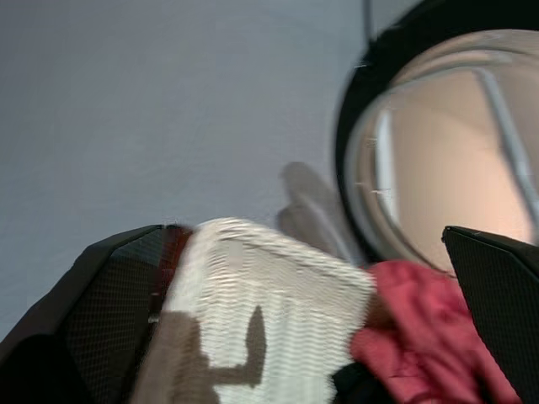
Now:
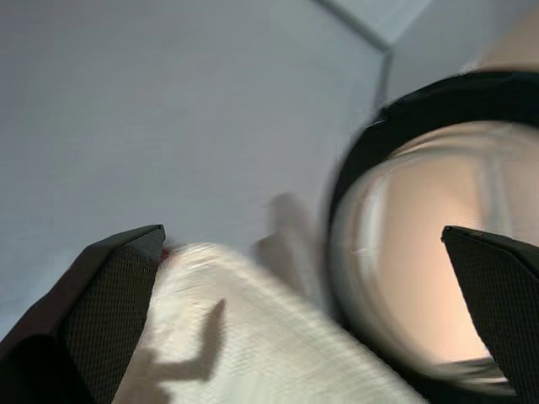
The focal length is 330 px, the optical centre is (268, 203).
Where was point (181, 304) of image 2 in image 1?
[216, 281]
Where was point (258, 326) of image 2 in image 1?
[294, 286]
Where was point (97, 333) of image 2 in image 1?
on the gripper
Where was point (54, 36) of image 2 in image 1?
[33, 61]
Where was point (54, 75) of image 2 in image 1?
[43, 99]
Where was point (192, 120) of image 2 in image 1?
[185, 111]
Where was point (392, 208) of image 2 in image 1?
[400, 145]
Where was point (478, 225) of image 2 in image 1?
[490, 142]
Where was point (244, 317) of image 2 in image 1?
[278, 281]
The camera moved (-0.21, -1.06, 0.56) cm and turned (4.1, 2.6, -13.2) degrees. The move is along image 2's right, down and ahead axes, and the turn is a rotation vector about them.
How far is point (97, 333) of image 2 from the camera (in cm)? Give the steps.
In image 1: it moves with the camera, so can't triangulate
Depth ≈ 7.0 cm
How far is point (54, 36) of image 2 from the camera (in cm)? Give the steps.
In image 1: (33, 61)
Lens distortion: too large to triangulate
Depth ≈ 78.1 cm
